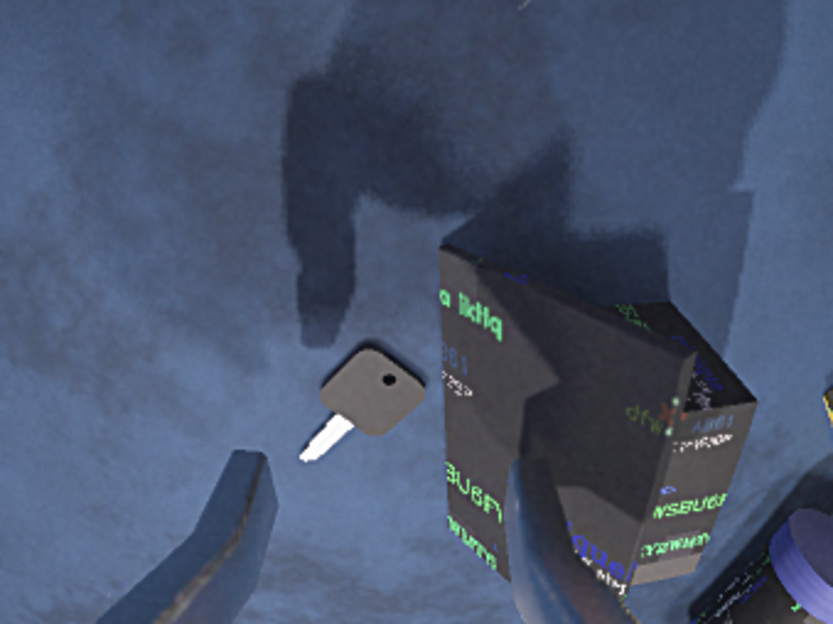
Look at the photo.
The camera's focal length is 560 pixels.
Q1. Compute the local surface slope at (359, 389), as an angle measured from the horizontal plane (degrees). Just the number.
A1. 0

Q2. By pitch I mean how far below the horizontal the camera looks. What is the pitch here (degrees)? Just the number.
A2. 63

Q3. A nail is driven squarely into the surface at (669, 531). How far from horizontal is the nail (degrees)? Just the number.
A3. 90

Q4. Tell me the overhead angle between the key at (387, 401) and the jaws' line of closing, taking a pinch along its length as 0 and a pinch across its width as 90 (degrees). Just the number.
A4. 47

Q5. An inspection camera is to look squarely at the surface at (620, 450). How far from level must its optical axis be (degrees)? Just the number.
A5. 34

